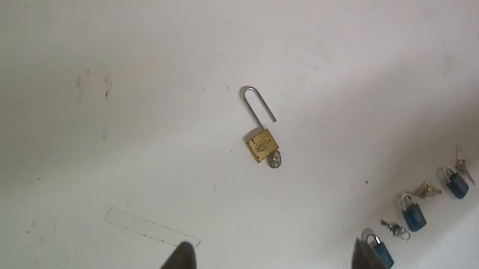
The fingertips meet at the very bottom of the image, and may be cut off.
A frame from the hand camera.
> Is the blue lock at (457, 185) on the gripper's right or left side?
right
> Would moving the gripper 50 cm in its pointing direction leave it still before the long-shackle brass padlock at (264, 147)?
nope
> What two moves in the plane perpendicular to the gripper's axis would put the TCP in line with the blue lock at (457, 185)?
right 25.8 cm, down 18.6 cm
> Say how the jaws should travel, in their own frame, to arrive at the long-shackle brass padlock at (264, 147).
left 1.0 cm, down 10.0 cm, forward 20.0 cm
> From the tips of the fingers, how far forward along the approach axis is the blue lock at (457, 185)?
around 23.2 cm
